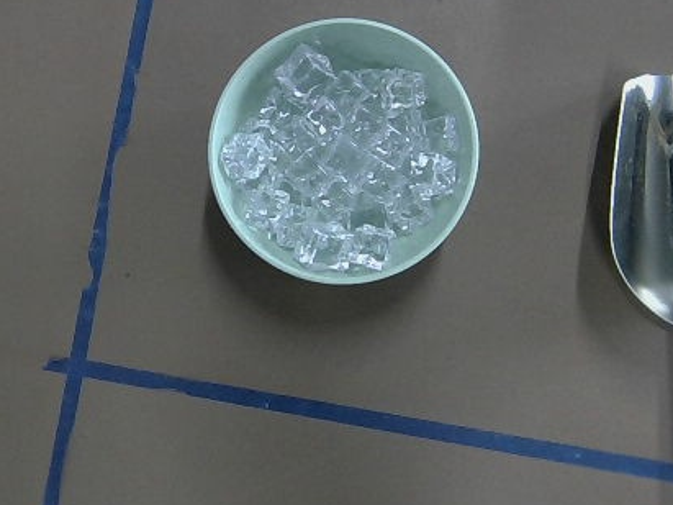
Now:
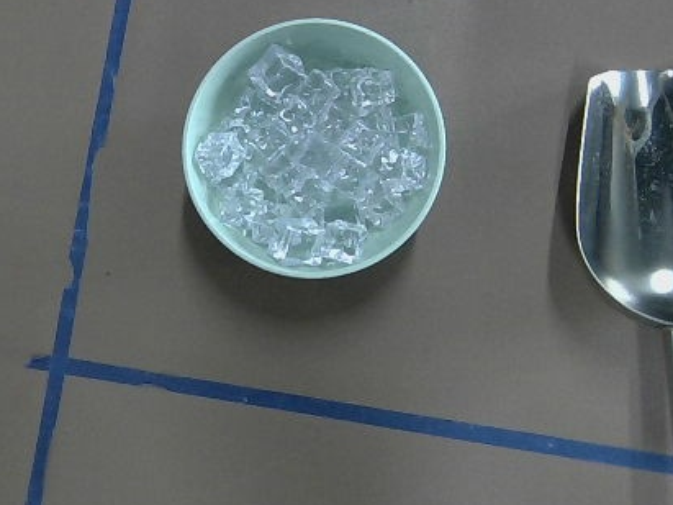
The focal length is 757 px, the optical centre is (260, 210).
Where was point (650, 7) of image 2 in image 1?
out of view
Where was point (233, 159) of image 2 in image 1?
[259, 161]
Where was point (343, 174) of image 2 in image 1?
[371, 178]
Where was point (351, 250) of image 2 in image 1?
[380, 255]
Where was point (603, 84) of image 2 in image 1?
[638, 88]
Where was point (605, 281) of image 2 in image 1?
[638, 290]
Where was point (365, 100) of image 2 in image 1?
[395, 102]
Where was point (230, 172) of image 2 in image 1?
[255, 174]
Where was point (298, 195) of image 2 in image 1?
[325, 199]
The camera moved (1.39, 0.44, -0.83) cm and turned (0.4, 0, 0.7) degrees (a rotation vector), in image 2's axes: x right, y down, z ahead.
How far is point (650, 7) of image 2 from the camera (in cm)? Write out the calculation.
Same point in image 1: out of view, so can't triangulate
Depth ≈ 43.5 cm
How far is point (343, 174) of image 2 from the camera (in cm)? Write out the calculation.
Same point in image 1: (371, 178)
Lens distortion: small
Corrected for the turn = (371, 178) rotated by (-0.4, 0, -0.7) degrees = (371, 182)
Parallax in x = 371 - 343 = 28 px
Pixels from centre = 371 - 260 = 111 px
Depth = (focal length × move right - pixels from centre × move ahead) / parallax = (757 × 1.39 - 111 × (-0.83)) / 28 = (1052.23 - (-92.13)) / 28 = 1144.36 / 28 = 40.9 cm
